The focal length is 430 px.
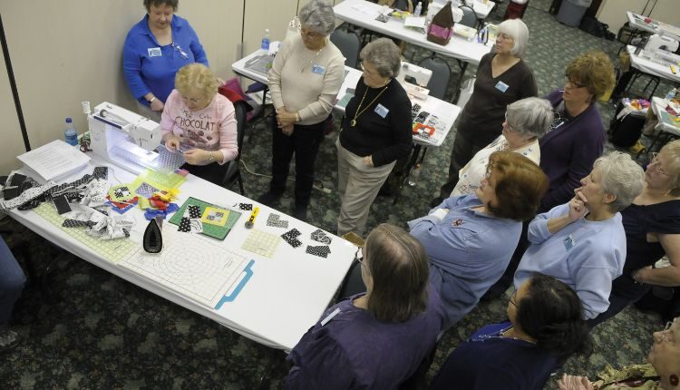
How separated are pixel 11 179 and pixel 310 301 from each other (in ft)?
5.33

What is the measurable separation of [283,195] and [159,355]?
1622mm

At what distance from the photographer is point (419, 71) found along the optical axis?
382cm

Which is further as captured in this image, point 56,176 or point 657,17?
point 657,17

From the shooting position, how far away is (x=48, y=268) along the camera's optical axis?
7.83 feet

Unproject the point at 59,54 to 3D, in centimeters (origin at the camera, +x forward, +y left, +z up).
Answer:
(252, 164, 82)

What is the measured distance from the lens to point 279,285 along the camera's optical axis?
1954 mm

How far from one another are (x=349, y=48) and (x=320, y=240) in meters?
2.95

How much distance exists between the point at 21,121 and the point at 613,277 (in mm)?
3178

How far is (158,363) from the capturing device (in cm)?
236

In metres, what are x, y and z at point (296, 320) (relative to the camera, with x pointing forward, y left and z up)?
(1.82, 0.18, -0.53)

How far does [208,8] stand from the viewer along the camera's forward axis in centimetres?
358

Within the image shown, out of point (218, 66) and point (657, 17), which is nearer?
point (218, 66)

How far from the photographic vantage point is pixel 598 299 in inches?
72.6

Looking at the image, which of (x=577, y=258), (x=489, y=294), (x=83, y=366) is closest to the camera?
(x=577, y=258)

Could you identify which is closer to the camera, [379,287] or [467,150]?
[379,287]

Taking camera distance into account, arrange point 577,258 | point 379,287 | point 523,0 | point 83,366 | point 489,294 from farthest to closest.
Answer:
point 523,0 → point 489,294 → point 83,366 → point 577,258 → point 379,287

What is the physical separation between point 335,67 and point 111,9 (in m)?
1.47

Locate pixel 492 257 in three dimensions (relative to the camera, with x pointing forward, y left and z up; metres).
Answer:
(1.82, -0.64, -0.26)

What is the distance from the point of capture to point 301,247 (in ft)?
7.07

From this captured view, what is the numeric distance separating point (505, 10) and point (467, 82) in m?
5.57

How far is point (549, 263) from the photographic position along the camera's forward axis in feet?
6.56

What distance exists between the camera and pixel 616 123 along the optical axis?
563cm
